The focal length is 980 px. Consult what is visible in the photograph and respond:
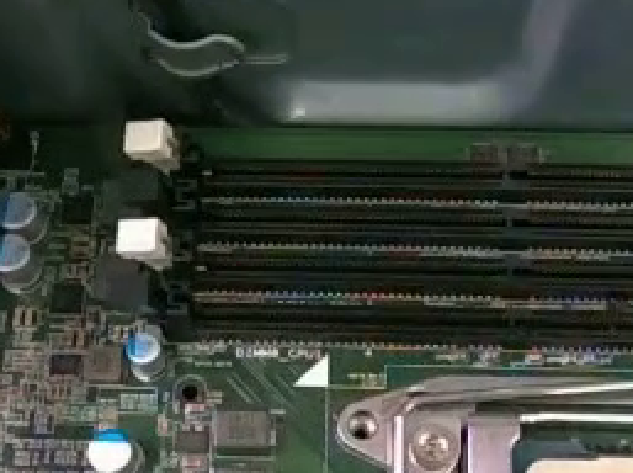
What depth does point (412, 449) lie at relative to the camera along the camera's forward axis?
170mm

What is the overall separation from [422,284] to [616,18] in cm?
5.7

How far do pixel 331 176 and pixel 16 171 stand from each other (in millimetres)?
64

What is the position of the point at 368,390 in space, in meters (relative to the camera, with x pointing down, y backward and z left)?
(0.029, -0.180, -0.010)

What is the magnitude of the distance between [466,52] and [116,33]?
2.53 inches

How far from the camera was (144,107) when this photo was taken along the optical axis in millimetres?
201

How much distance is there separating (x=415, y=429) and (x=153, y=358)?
0.049 metres

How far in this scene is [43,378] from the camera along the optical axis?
0.182m

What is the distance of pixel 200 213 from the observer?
0.620 ft

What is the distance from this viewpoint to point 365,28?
18.3cm

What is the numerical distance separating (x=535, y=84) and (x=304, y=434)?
0.265 feet

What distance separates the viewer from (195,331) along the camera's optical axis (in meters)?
0.180

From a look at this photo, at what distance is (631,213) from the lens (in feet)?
0.633

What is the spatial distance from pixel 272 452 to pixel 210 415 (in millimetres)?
14

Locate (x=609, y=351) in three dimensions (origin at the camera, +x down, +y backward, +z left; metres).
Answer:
(0.021, -0.182, -0.055)

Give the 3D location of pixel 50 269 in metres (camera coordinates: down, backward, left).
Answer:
(0.007, -0.191, 0.052)

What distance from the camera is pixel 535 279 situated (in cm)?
18.7

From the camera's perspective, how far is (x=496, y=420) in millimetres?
172
